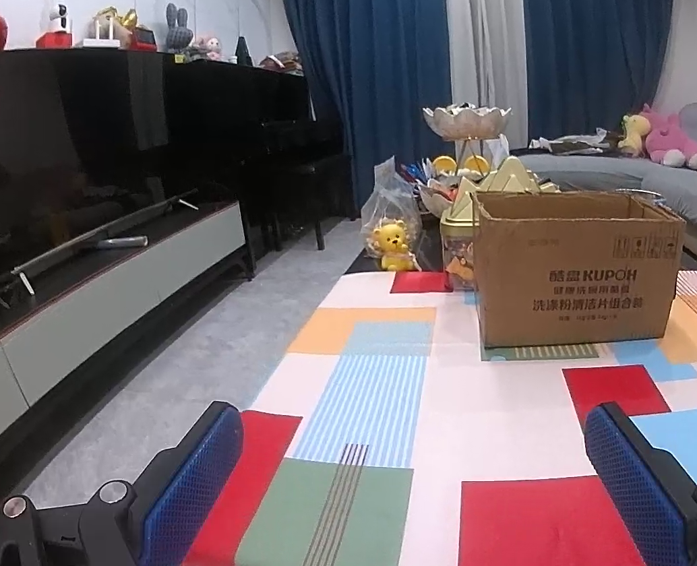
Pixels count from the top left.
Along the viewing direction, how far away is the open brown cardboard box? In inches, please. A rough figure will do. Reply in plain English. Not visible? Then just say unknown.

I'd say 15 inches.

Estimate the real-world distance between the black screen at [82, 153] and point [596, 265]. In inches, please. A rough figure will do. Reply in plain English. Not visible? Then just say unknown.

It comes to 64 inches.

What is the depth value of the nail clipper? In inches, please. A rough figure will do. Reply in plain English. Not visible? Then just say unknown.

unknown

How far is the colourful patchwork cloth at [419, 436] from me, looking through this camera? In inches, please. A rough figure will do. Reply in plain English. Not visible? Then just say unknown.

Roughly 13 inches.

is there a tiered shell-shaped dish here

Yes

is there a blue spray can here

No

